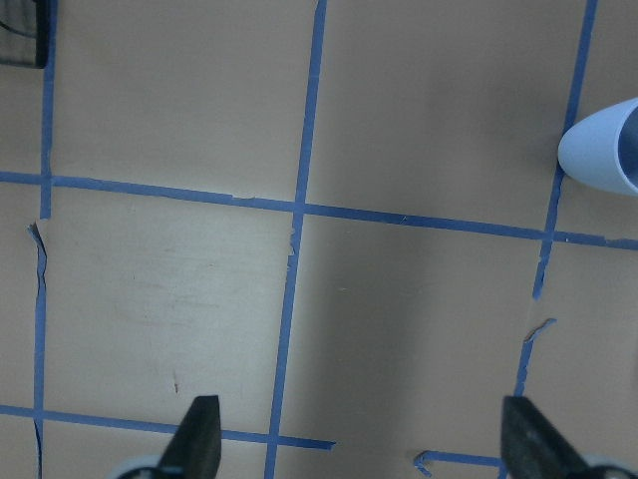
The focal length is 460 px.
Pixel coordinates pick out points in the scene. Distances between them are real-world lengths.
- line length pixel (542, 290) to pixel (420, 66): 9.6 inches.
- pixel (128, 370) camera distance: 18.1 inches.
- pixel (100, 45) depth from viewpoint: 16.4 inches.
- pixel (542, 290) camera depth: 17.7 inches.
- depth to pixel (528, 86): 16.6 inches.
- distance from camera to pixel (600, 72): 16.5 inches.
